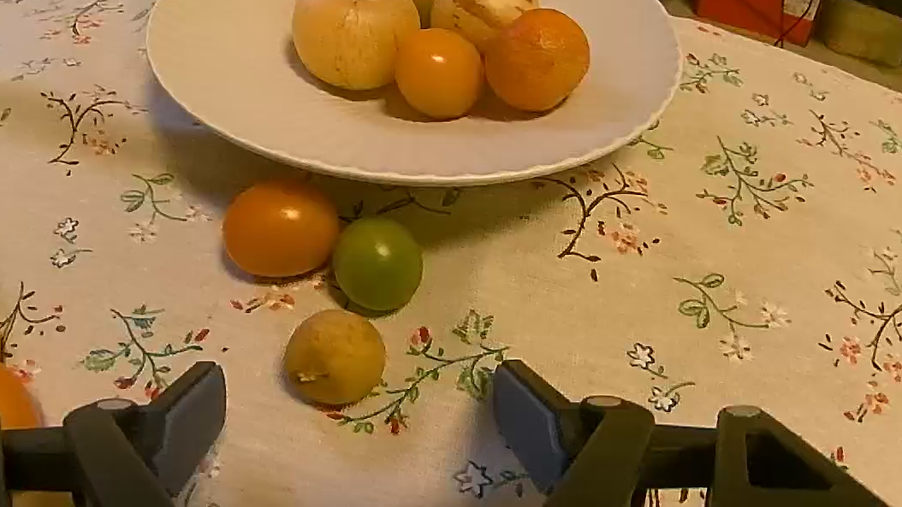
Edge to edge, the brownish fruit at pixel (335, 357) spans 26 mm.
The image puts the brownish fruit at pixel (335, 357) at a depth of 157 mm.
